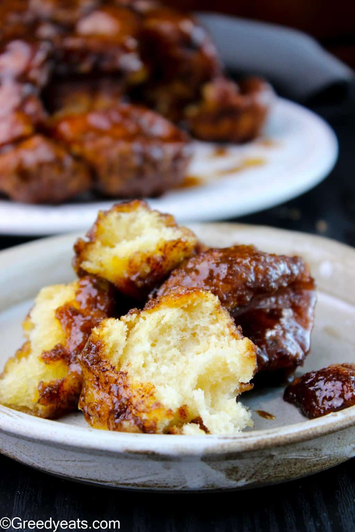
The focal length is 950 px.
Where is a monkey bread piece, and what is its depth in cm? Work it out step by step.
Position in the image: (169, 369)
Opposite edges: (84, 381), (255, 354)
Span in pixels = √((255 − 84)² + (381 − 354)²) = 173 px
Real span ≈ 5.0 cm
Distance = focal length × real span / span in pixels = 950 × 5.0 / 173 = 27.5 cm
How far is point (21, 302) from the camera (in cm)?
37.4
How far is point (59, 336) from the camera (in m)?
0.31
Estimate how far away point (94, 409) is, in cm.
27.5
